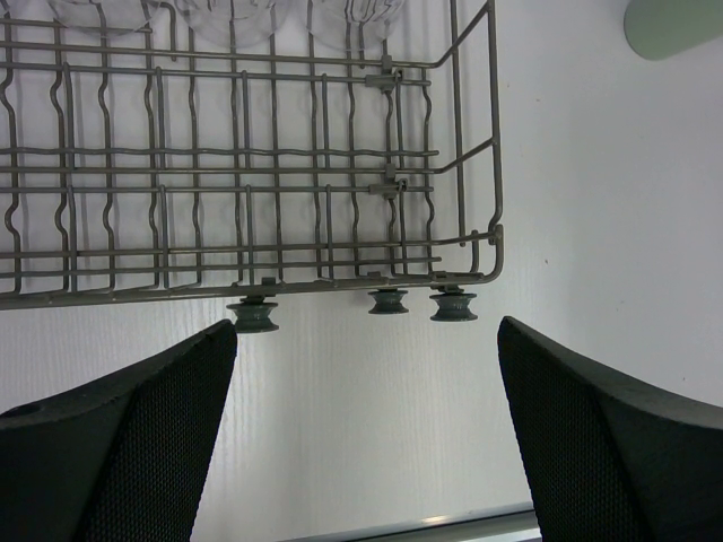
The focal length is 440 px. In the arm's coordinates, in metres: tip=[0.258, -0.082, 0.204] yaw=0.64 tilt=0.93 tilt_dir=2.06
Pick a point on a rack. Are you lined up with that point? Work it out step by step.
Rack: at (129, 209)
Where the gripper would land if it went straight down: (317, 305)
Offset right in the image ≈ -0.132 m
Offset up in the image ≈ 0.069 m
Image right, in the arm's axes = (cos(yaw), sin(yaw)) = (cos(0.64), sin(0.64)) = (0.802, 0.597)
Image up, in the arm's axes = (-sin(yaw), cos(yaw)) = (-0.597, 0.802)
Move = offset right × image right + offset up × image up = -0.132 × (0.802, 0.597) + 0.069 × (-0.597, 0.802) = (-0.147, -0.023) m
Target = tip + move = (0.258, -0.082) + (-0.147, -0.023) = (0.111, -0.105) m
Length of the move = √((-0.147)² + (-0.023)²) = 0.149 m
Lined up (within 0.02 m)? 0.149 ≥ 0.02, so no
